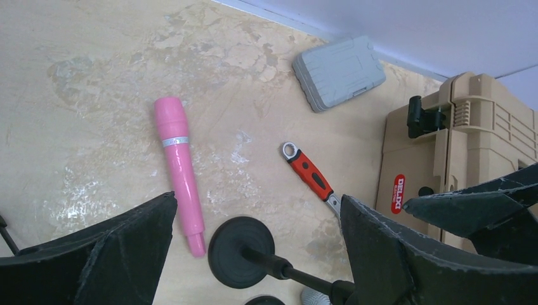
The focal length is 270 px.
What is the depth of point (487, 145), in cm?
41.3
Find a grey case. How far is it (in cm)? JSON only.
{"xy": [337, 68], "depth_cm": 53.3}
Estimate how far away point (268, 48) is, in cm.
52.5
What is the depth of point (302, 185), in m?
0.509
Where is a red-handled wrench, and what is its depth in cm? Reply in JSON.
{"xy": [303, 166], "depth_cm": 49.9}
